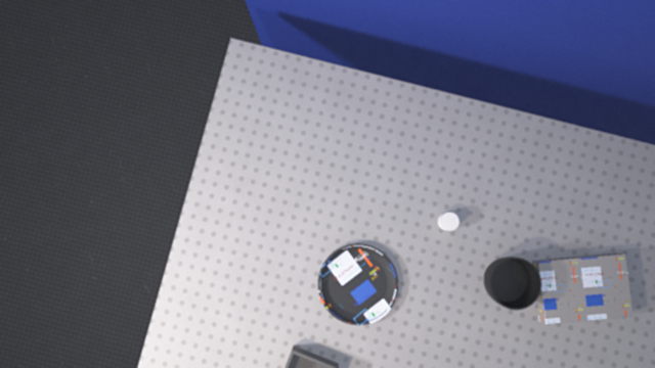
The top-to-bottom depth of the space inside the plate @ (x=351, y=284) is 0.9 centimetres.
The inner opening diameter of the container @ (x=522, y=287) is 8.8 centimetres.
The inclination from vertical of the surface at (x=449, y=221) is 90°.
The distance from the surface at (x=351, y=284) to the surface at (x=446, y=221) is 21.6 centimetres.
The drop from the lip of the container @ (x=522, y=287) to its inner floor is 4.7 centimetres.
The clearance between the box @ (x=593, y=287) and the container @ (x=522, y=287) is 0.9 centimetres.
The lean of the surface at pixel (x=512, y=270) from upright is 90°.
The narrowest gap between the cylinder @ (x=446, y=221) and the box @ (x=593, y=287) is 16.0 centimetres.
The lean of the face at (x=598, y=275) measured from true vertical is 90°.
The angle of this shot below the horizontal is 86°.
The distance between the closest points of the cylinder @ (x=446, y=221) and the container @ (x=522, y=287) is 9.2 centimetres.
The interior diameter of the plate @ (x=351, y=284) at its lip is 14.4 centimetres.
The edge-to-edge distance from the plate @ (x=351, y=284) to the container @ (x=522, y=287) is 15.9 centimetres.
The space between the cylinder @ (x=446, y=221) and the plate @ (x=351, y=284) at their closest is 11.5 centimetres.
